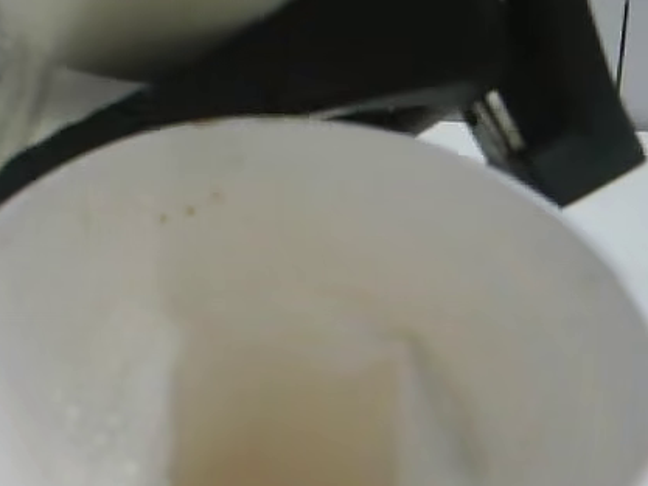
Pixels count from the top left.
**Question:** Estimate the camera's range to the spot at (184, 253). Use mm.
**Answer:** 100

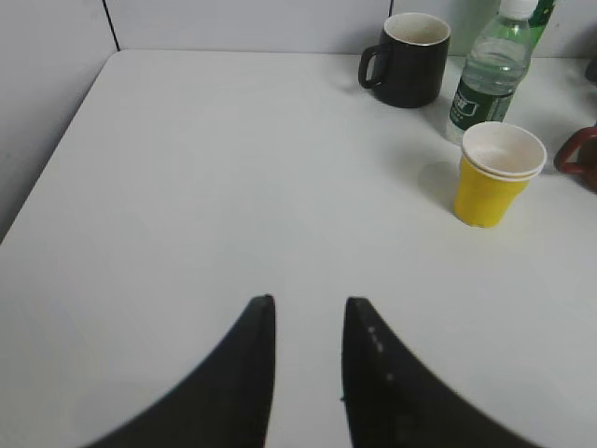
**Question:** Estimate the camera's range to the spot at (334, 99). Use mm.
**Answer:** 599

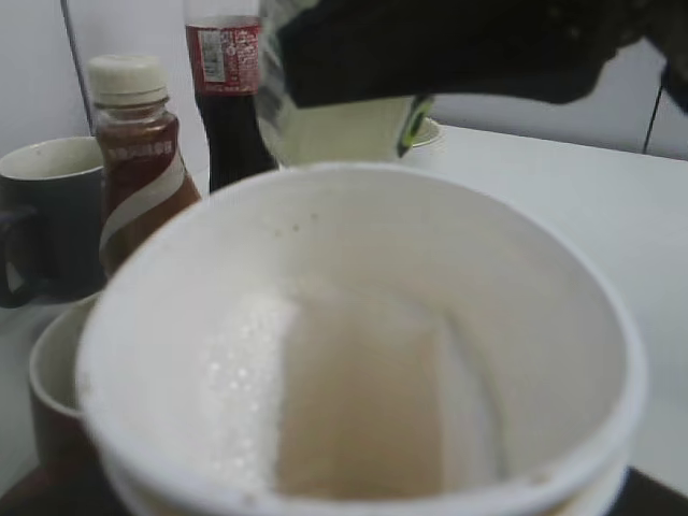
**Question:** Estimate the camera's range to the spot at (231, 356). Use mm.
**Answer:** 94

